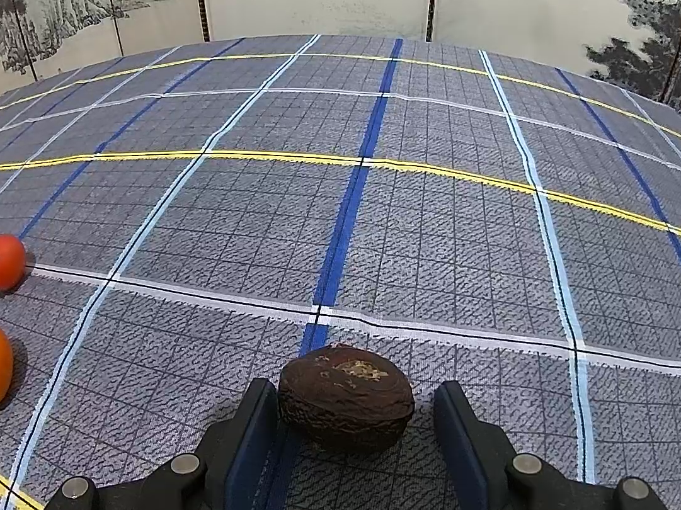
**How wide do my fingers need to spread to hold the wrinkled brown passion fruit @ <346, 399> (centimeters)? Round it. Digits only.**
4

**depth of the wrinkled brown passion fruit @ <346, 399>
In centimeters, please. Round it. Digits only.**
10

